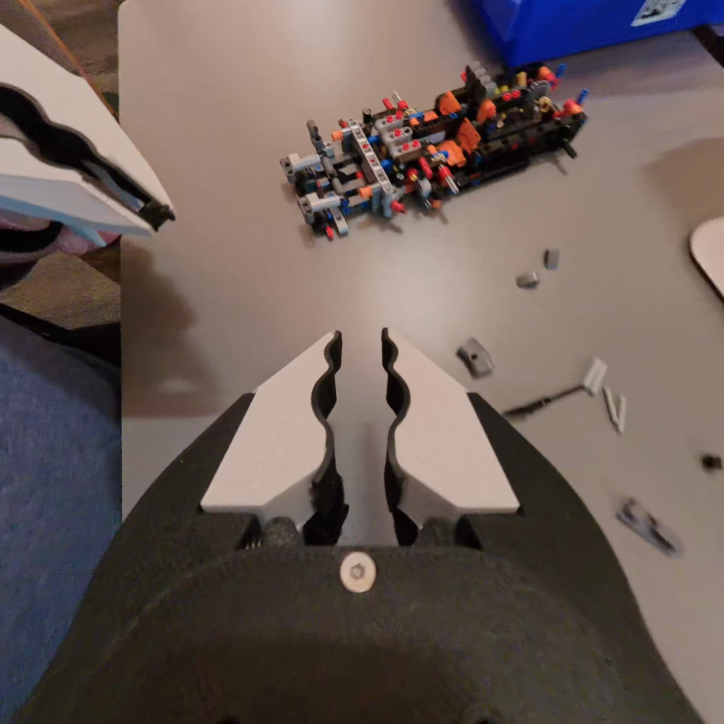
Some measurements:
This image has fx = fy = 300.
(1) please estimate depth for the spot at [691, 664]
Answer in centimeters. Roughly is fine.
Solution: Roughly 17 centimeters.
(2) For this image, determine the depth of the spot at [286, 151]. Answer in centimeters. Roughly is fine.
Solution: Close to 29 centimeters.
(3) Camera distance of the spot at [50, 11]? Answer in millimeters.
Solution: The camera is 1640 millimeters from the spot at [50, 11].
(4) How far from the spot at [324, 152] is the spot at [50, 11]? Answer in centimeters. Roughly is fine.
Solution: approx 275 centimeters
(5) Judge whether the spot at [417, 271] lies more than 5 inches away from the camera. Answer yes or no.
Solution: yes
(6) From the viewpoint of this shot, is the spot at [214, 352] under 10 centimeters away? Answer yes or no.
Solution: no
